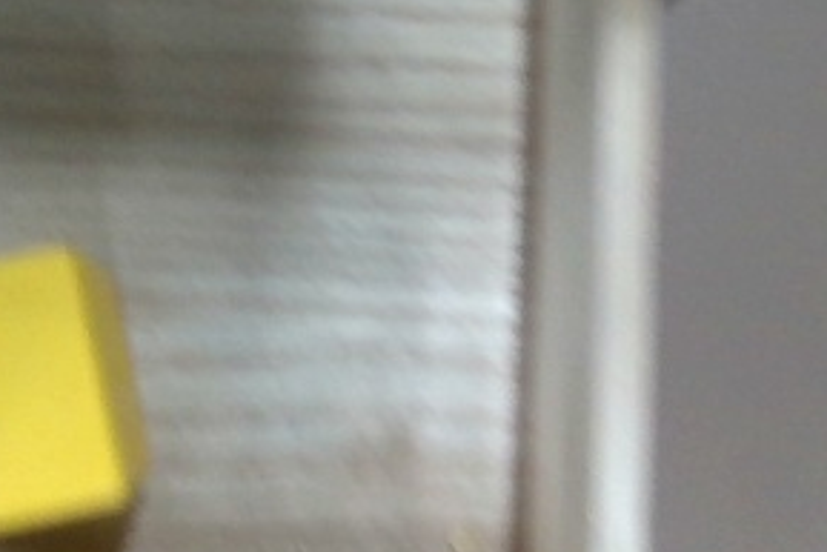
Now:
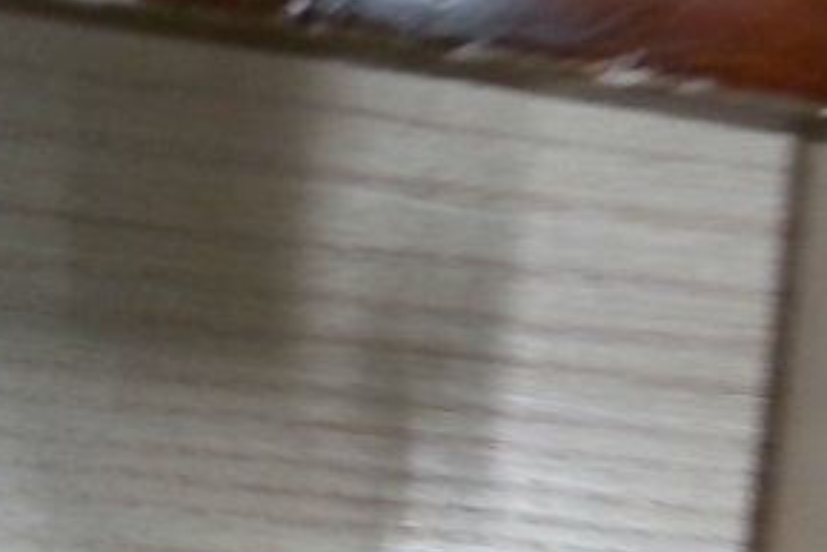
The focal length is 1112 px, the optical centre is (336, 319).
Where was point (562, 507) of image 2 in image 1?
[369, 246]
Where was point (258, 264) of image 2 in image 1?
[118, 70]
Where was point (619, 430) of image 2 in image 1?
[411, 184]
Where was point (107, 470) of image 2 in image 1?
[8, 231]
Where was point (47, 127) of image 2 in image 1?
out of view
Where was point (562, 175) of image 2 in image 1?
out of view
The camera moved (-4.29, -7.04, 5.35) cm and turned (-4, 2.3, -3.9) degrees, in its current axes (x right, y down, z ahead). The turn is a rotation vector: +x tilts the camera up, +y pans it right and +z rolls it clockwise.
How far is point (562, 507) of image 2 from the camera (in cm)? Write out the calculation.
In image 1: (369, 246)
Lens distortion: small
With the camera's turn undone = (369, 246) rotated by (4, -2.3, 3.9) degrees = (332, 169)
Parallax in y = 169 - 507 = -338 px
Pixels from centre = 169 - 319 = -150 px
Depth = (focal length * move down - pixels from centre * move ahead) / parallax = (1112 * (-7.04) - (-150) * 5.35) / (-338) = (-7828.48 - (-802.5)) / (-338) = -7025.98 / (-338) = 20.8 cm
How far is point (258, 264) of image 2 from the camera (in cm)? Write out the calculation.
In image 1: (118, 70)
Lens distortion: small
With the camera's turn undone = (118, 70) rotated by (4, -2.3, 3.9) degrees = (87, -32)
Parallax in y = -32 - 264 = -296 px
Pixels from centre = -32 - 319 = -351 px
Depth = (focal length * move down - pixels from centre * move ahead) / parallax = (1112 * (-7.04) - (-351) * 5.35) / (-296) = (-7828.48 - (-1877.85)) / (-296) = -5950.63 / (-296) = 20.1 cm
